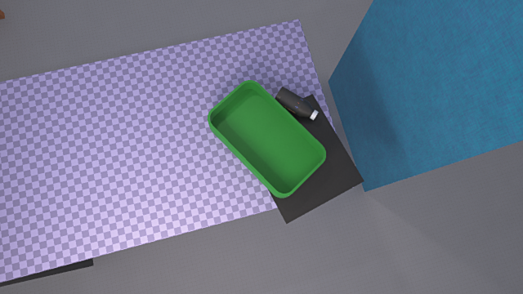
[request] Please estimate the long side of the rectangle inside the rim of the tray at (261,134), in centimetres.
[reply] 33.6 cm
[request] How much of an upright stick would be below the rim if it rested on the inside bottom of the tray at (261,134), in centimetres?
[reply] 5.3 cm
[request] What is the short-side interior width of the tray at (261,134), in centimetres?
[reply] 18.8 cm
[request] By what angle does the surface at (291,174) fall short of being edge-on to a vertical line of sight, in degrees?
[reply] 90°
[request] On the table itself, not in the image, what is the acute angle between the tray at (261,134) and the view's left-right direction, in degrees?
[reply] 46°
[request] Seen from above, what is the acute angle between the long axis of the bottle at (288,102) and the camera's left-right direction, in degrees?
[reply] 32°
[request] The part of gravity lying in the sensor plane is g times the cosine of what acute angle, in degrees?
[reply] 76°
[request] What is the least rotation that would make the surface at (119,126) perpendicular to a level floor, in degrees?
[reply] 90°
